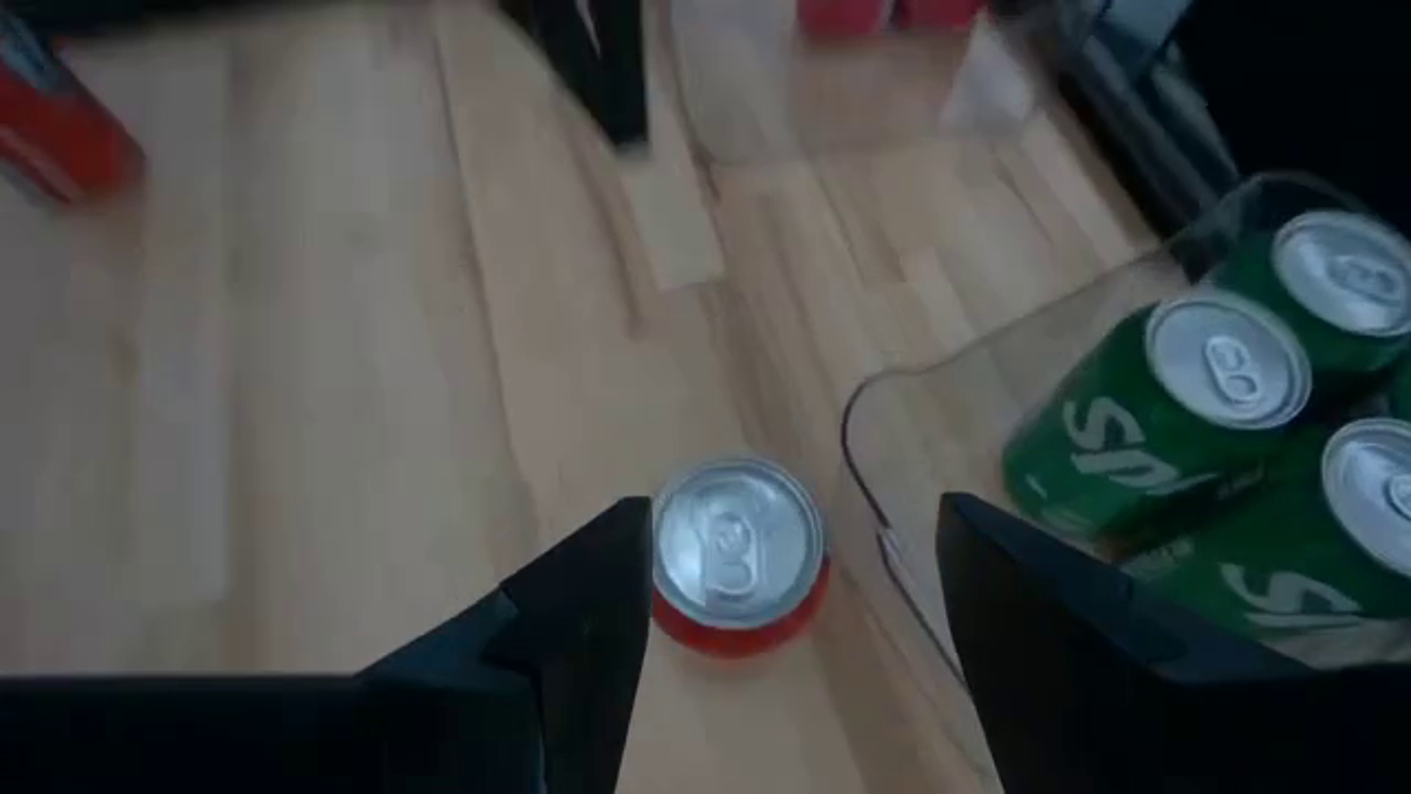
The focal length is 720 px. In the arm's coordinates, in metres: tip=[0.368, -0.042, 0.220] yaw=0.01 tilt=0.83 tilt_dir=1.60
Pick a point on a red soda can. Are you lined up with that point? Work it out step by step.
Red soda can: at (739, 554)
Going straight down, the gripper lands at: (754, 644)
Offset right in the image: about -0.004 m
Offset up in the image: about 0.024 m
Image right, in the arm's axes = (cos(yaw), sin(yaw)) = (cos(0.01), sin(0.01)) = (1.000, 0.010)
Image up, in the arm's axes = (-sin(yaw), cos(yaw)) = (-0.010, 1.000)
Move = offset right * image right + offset up * image up = -0.004 * (1.000, 0.010) + 0.024 * (-0.010, 1.000) = (-0.004, 0.024) m
Goal = tip + move = (0.368, -0.042) + (-0.004, 0.024) = (0.364, -0.018) m
Distance to move = sqrt((-0.004)^2 + 0.024^2) = 0.024 m
Lined up (within 0.02 m)? 0.024 >= 0.02, so no
